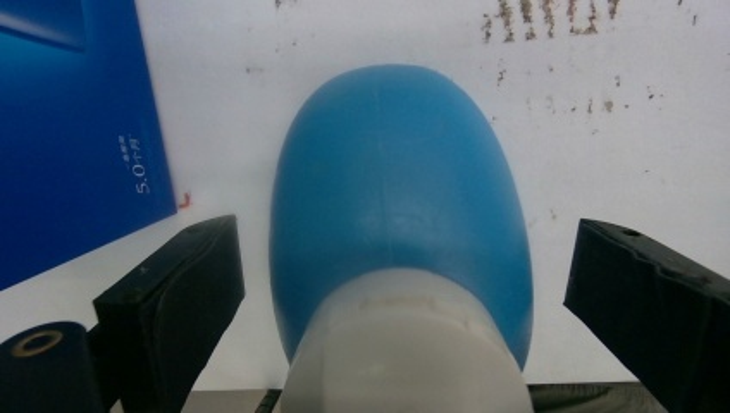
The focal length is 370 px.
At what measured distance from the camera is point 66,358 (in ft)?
0.176

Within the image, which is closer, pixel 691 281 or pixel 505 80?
pixel 691 281

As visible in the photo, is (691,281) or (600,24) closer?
(691,281)

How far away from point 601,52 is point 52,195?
0.278 meters

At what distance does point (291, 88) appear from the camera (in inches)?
8.64

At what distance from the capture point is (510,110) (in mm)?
214

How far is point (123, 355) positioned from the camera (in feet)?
0.198

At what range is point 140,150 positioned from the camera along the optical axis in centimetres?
20.9

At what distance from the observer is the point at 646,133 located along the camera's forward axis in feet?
0.695

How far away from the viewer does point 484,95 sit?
213 mm

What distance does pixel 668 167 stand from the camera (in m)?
0.216

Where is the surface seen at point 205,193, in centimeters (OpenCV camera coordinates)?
(-10.1, -0.8, 23.9)

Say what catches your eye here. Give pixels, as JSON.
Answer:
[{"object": "blue bottle", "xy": [400, 198]}]

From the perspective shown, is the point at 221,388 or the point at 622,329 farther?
the point at 221,388

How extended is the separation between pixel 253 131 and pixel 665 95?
23.7 cm

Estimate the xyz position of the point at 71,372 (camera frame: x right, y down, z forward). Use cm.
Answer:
(-4.2, 2.4, 5.3)

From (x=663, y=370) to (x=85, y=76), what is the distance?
9.21 inches

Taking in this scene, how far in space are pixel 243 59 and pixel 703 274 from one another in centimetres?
22.3
